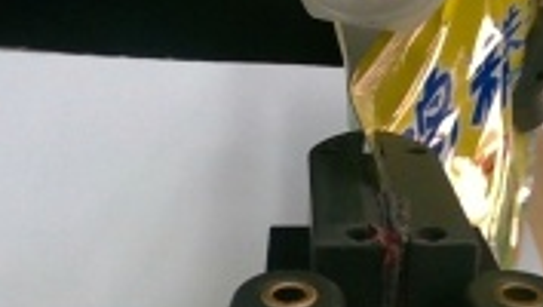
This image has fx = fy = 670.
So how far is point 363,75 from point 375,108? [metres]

Estimated: 0.009 metres.

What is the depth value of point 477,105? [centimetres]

Looks like 16.5 centimetres.

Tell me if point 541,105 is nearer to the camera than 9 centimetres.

no

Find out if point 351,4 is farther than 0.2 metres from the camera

no

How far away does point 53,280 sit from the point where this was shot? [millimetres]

The camera is 269 millimetres from point 53,280.

